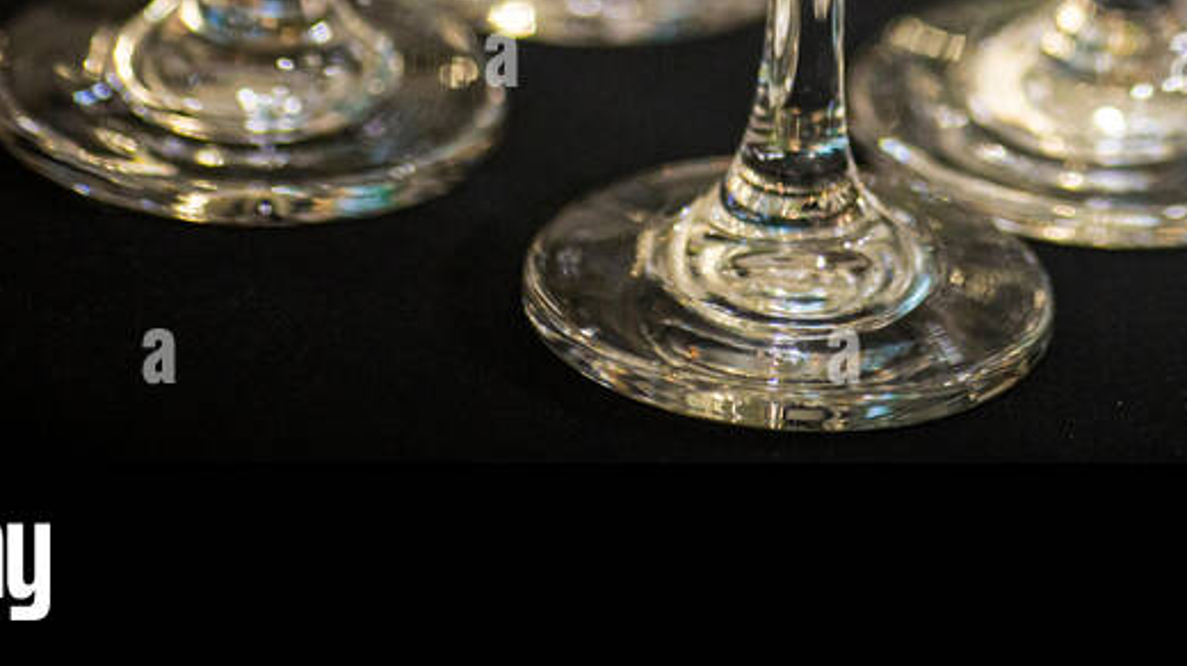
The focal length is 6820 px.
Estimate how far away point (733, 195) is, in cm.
89.3
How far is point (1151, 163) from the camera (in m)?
0.947
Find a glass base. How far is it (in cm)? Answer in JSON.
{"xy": [786, 309], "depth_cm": 88.3}
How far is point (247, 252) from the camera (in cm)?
88.6
